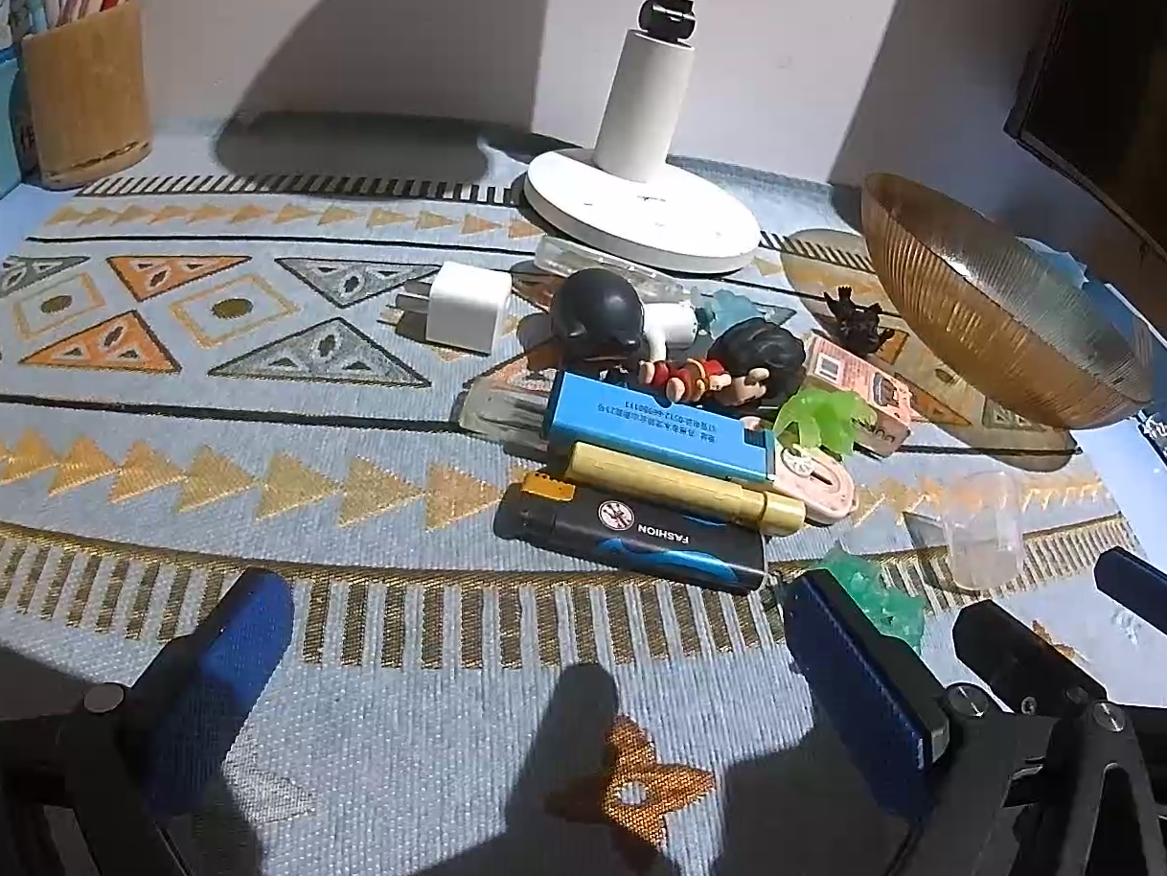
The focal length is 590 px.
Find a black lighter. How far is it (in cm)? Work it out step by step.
Pixel: (637, 536)
Endpoints: (501, 500), (766, 571)
Span in pixels = √((766 - 501)² + (571 - 500)²) = 274 px
Actual span ≈ 8.7 cm
Depth = focal length × actual span / span in pixels = 590 × 8.7 / 274 = 18.7 cm
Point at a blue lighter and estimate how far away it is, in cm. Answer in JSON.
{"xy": [661, 427], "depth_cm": 19.1}
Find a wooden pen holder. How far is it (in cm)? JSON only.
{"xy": [86, 95], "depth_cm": 26.9}
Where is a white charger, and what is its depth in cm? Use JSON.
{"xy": [467, 306], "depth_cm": 22.2}
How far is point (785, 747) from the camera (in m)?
0.135
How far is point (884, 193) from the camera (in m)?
0.373
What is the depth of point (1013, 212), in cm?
47.7
